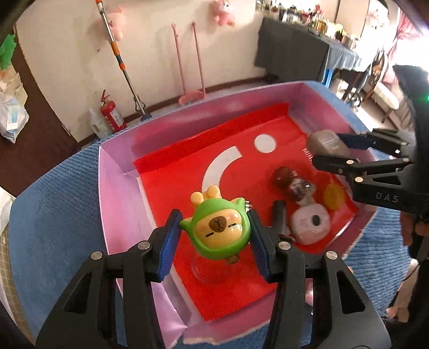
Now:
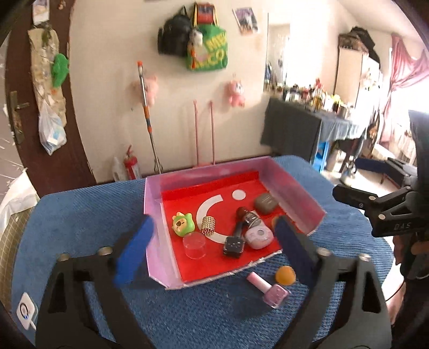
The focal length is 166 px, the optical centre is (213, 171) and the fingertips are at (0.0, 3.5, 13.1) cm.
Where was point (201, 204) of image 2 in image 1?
[208, 168]
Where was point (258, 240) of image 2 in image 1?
[310, 234]
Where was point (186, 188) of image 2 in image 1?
[177, 143]
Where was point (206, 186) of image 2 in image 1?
[210, 134]
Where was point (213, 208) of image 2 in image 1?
[229, 173]
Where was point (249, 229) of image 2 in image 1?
[296, 209]
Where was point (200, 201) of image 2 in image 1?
[204, 162]
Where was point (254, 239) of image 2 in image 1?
[305, 230]
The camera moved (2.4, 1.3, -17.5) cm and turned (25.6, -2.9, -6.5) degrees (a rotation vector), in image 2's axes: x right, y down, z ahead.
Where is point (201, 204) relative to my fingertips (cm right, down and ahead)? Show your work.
In image 1: (208, 168)
Lens distortion: small
With the camera's turn undone = (208, 168) rotated by (-25.6, 2.9, 6.5) degrees = (212, 247)
Disparity in y = 247 − 204 = 43 px
Pixels from centre = 247 − 171 = 76 px
Depth = (focal length × move down − pixels from centre × move ahead) / disparity = (166 × 1.3 − 76 × (-17.5)) / 43 = (215.8 − (-1330)) / 43 = 1545.8 / 43 = 35.9 cm
Right of the camera = (x − centre x) × depth / focal length = (201 − 213) × 35.9 / 166 = -2.6 cm
Down from the camera = (y − centre y) × depth / focal length = (204 − 171) × 35.9 / 166 = 7.1 cm
From the fingertips = (right, down, depth) − fingertips = (-2.6, 7.1, 35.9) − (0.0, 3.5, 13.1) = (-2.6, 3.6, 22.8) cm
Would closing now pinch that exact spot? no
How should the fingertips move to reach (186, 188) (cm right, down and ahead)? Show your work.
In image 1: (177, 143)
Lens distortion: small
With the camera's turn undone = (177, 143) rotated by (-25.6, 2.9, 6.5) degrees = (184, 215)
Disparity in y = 215 − 188 = 27 px
Pixels from centre = 215 − 171 = 44 px
Depth = (focal length × move down − pixels from centre × move ahead) / disparity = (166 × 1.3 − 44 × (-17.5)) / 27 = (215.8 − (-770)) / 27 = 985.8 / 27 = 36.5 cm
Right of the camera ≈ -6.0 cm
Down from the camera ≈ 3.6 cm
From the fingertips = (right, down, depth) − fingertips = (-6.0, 3.6, 36.5) − (0.0, 3.5, 13.1) = (-6.0, 0.1, 23.4) cm
Would closing now pinch that exact spot? no
